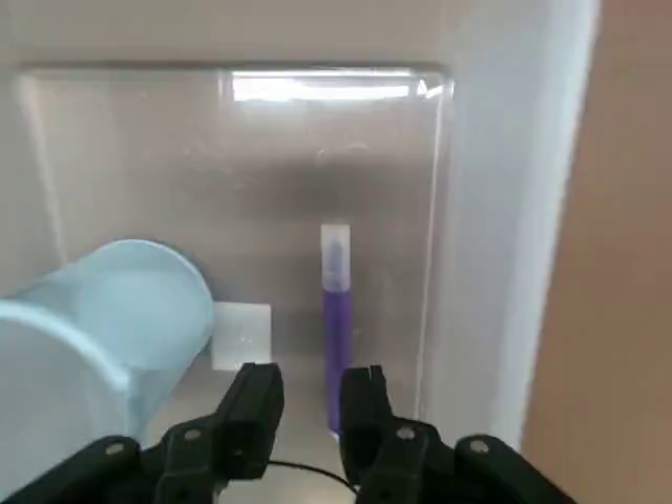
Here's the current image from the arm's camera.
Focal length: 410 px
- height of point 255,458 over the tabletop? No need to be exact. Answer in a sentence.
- Its height is 5 inches.
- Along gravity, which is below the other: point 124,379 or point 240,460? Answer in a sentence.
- Point 124,379 is lower.
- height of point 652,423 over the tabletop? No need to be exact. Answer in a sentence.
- It's 0 inches up.
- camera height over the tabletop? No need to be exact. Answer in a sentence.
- It's 9 inches up.
